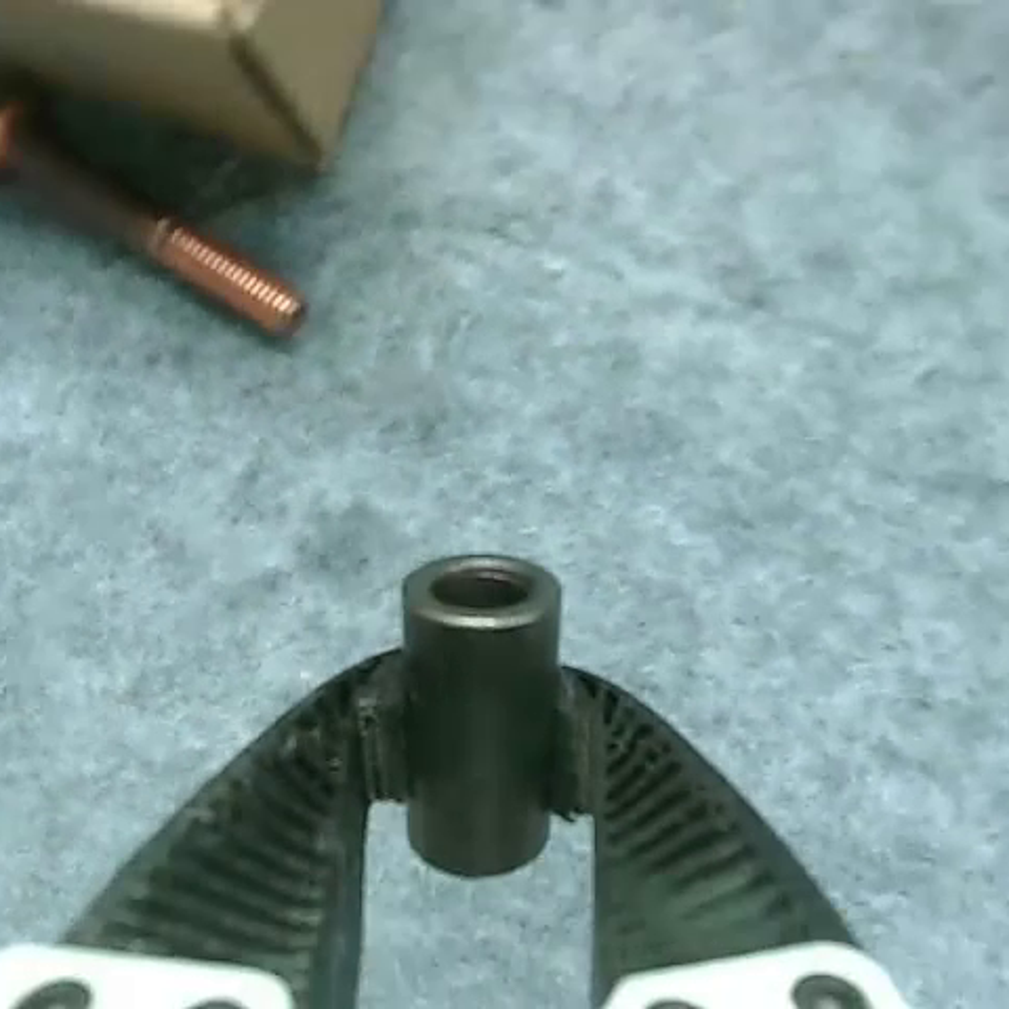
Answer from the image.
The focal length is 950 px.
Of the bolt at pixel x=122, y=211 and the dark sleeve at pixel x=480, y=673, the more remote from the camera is the bolt.
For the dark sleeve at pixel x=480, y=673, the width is 0.7 inches.
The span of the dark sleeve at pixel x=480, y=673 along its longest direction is 1.5 inches.
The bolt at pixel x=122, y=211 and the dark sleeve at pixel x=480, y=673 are 5.0 inches apart.
